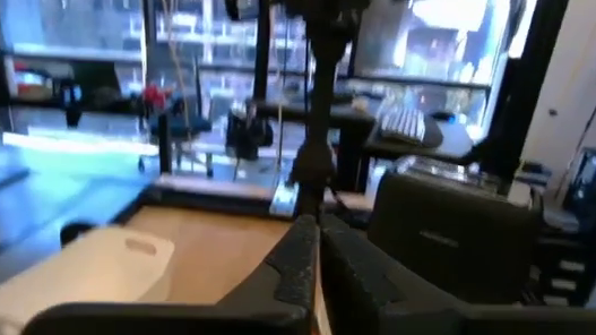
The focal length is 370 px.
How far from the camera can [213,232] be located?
2.362ft

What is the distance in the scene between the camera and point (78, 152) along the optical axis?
351.1 centimetres

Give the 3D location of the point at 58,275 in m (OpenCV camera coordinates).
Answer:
(-0.315, 0.142, 0.462)

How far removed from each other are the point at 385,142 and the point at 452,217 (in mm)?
658

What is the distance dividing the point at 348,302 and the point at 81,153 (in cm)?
403.0

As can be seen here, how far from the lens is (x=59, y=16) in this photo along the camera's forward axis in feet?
10.70

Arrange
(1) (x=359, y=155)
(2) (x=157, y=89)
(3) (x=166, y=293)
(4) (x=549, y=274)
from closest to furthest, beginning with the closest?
(3) (x=166, y=293)
(4) (x=549, y=274)
(1) (x=359, y=155)
(2) (x=157, y=89)

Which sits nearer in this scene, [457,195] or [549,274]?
[457,195]

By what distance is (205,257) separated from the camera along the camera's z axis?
640 mm

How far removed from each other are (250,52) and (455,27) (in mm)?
1878

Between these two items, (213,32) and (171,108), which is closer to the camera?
(171,108)

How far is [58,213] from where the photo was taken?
242.0cm

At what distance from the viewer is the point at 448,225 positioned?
571 millimetres

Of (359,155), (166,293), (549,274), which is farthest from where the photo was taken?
(359,155)

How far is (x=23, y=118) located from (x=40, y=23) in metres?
0.98

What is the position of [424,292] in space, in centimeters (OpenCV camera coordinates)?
(2.2, 2.1, 6.3)

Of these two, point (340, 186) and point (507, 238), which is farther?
point (340, 186)

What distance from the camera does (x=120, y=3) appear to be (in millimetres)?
3254

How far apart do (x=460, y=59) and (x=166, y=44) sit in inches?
108.51

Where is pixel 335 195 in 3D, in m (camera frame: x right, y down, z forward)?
(0.084, 0.063, 0.845)

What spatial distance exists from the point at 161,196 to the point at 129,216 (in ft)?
0.30

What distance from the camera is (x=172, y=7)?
3.30m

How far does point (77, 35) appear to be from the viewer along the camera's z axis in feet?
10.94
